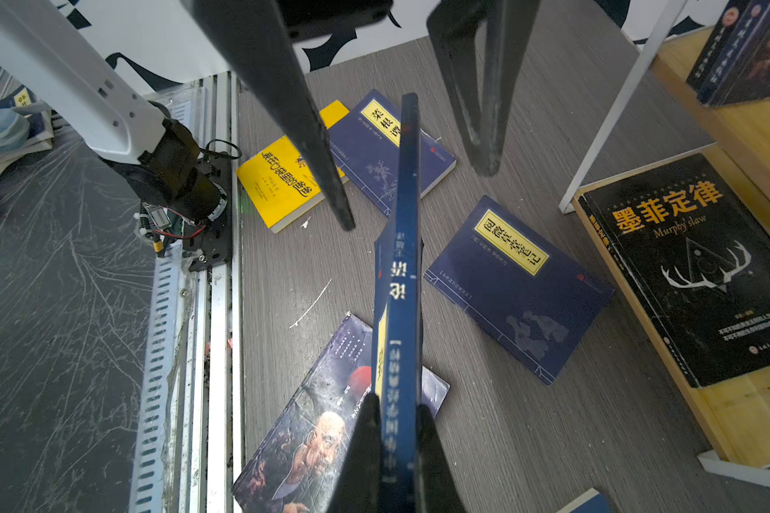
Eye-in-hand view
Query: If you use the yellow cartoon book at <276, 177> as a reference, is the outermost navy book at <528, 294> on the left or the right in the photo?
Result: Right
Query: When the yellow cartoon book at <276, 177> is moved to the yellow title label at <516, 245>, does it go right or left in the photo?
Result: Right
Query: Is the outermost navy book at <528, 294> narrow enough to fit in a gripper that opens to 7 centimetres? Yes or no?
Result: No
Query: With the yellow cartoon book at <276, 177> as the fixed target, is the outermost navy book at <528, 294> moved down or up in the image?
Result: Up
